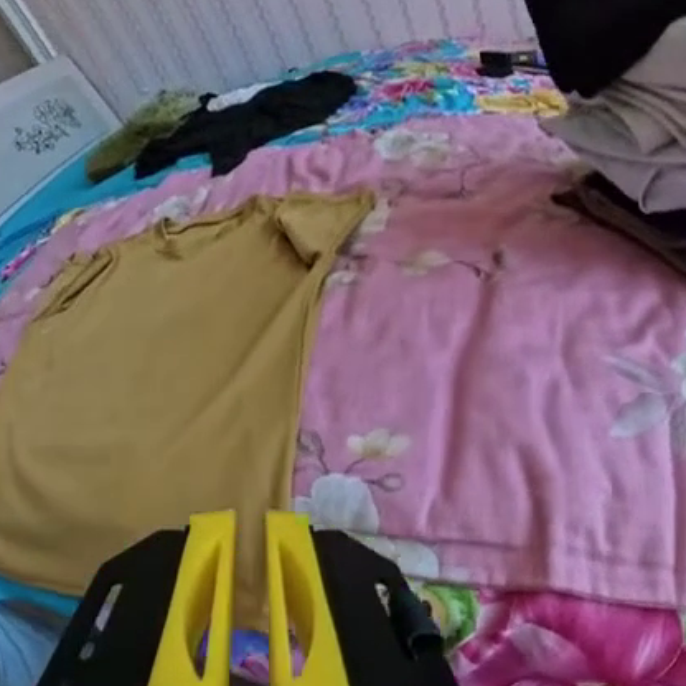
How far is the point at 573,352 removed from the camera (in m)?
0.401

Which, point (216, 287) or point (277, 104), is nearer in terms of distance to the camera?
point (216, 287)

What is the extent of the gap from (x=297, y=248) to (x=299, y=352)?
21.1cm

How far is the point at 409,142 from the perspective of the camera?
2.767 ft

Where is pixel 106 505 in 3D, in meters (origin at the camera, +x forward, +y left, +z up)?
(0.388, 0.229, -0.147)

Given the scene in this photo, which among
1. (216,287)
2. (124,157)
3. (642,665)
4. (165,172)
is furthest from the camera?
(124,157)

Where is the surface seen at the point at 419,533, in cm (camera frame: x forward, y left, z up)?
(30.9, -5.8, -13.0)

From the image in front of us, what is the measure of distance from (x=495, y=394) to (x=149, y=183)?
1.117 metres

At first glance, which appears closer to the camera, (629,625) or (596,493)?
(629,625)

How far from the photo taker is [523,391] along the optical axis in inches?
14.77

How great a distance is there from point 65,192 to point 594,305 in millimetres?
1816

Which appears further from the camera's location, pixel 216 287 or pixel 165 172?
pixel 165 172

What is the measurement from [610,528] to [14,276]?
1379 mm

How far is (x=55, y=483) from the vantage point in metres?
0.425

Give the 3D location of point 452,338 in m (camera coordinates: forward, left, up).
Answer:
(0.441, -0.102, 0.007)

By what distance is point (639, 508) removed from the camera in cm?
28.7

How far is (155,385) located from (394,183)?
0.478 metres

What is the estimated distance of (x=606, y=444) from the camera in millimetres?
326

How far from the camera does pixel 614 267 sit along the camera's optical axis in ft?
1.611

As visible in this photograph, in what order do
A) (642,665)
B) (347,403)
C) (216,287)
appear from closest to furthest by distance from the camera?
(642,665) < (347,403) < (216,287)

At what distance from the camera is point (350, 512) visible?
0.330 m

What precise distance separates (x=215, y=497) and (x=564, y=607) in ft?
0.930

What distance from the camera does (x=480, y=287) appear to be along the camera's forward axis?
493mm
